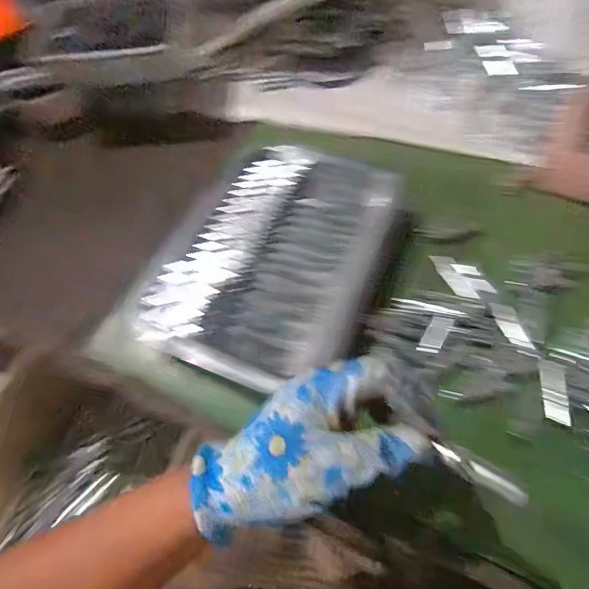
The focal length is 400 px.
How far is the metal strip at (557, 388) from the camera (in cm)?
32.2
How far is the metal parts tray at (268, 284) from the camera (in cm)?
39.0
